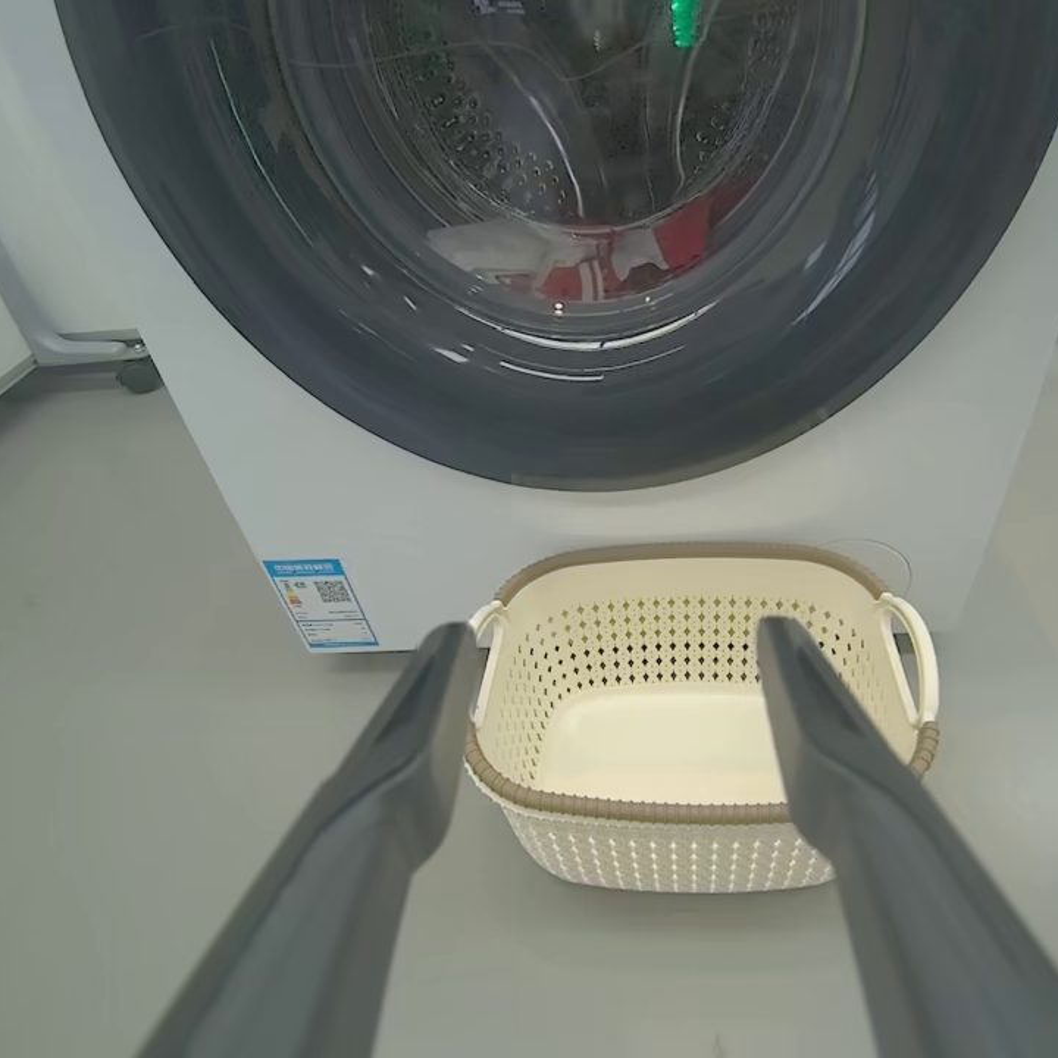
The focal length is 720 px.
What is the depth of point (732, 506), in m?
0.519
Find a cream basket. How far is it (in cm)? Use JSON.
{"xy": [622, 747], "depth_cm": 57.5}
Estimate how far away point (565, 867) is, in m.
0.452
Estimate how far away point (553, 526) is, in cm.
53.4
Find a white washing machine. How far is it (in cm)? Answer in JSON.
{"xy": [588, 274], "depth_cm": 45.8}
